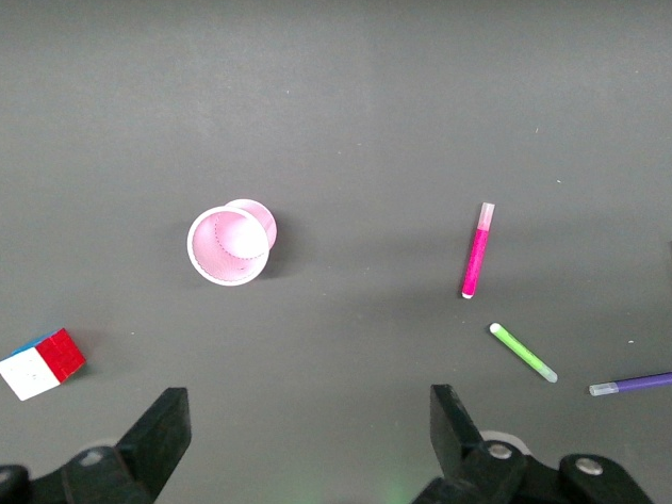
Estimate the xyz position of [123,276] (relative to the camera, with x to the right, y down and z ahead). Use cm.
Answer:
(-29.2, 3.4, 56.3)

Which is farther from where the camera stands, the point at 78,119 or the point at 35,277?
the point at 35,277

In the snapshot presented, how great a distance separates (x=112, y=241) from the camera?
0.551 meters

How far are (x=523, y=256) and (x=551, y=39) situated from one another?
0.889 ft

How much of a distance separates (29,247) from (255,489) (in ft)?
1.607

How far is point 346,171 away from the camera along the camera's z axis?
20.97 inches

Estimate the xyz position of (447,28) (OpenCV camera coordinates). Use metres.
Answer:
(0.134, -0.268, 0.493)

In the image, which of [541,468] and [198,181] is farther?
[198,181]

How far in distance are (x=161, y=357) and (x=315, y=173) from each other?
0.346 metres

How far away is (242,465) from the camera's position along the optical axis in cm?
64.2

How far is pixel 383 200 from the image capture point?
54.3 centimetres

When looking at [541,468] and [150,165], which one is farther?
[150,165]

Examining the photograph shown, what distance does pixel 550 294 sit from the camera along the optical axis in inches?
22.76

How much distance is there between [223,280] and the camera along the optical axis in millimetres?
466

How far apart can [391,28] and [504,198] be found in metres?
0.256

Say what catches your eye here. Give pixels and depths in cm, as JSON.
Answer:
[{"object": "cube", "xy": [39, 364], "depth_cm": 52.9}]

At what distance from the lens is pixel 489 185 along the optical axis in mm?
540

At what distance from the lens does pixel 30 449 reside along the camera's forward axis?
62.9 centimetres
